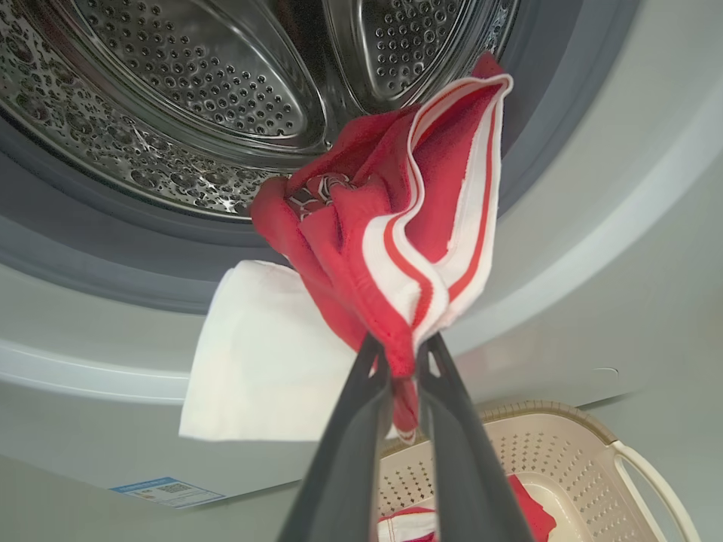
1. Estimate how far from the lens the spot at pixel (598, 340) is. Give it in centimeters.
Approximately 28.5 cm
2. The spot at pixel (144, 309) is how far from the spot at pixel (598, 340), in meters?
Approximately 0.327 m
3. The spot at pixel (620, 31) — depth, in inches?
Approximately 5.2 in
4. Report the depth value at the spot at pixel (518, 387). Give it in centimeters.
Approximately 32.3 cm
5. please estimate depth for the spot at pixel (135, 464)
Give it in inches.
Approximately 12.3 in
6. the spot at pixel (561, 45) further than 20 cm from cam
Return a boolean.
False
